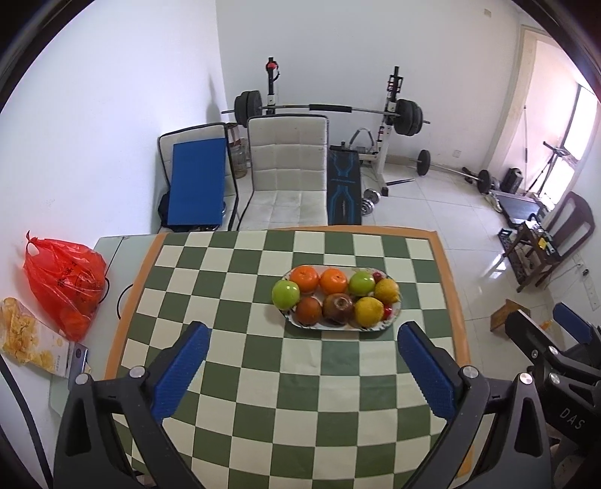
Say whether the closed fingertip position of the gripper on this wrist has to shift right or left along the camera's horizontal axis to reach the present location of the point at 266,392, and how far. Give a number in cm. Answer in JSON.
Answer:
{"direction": "left", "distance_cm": 6.8}

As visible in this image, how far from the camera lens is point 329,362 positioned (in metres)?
0.430

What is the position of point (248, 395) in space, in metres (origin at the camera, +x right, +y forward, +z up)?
(-0.104, 0.387, -0.275)

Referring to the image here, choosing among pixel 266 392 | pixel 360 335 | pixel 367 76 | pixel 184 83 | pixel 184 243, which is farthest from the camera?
pixel 367 76

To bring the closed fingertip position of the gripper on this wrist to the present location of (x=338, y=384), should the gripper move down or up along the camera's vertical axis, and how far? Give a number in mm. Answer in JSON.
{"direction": "down", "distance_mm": 221}

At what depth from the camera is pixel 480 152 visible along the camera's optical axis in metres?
1.923

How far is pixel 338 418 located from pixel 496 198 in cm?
275.6

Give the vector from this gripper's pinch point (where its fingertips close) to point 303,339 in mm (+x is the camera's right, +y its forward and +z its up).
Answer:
(4, 331, -140)

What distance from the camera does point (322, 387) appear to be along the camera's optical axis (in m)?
0.399

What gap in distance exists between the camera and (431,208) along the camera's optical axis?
1816 mm

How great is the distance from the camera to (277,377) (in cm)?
41.2

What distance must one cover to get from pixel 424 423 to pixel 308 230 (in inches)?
22.53

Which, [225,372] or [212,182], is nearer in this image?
[225,372]

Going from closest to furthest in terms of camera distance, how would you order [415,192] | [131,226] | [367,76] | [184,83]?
[131,226], [184,83], [367,76], [415,192]

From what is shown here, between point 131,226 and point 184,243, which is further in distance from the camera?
point 131,226

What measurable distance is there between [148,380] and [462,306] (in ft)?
5.442

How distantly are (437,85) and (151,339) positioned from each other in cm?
266.8

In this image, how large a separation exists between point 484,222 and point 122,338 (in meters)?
2.671

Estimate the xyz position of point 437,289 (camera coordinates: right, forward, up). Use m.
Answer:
(0.353, 0.524, -0.090)

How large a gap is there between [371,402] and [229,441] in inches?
11.47

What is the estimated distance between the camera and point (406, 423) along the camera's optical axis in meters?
0.338

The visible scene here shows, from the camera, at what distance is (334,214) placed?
1576 millimetres

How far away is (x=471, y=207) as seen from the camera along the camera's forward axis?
6.139ft

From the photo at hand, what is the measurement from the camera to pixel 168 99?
0.945 m

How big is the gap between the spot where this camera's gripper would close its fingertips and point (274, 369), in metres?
0.354

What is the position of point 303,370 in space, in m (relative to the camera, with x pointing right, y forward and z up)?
(0.004, 0.421, -0.230)
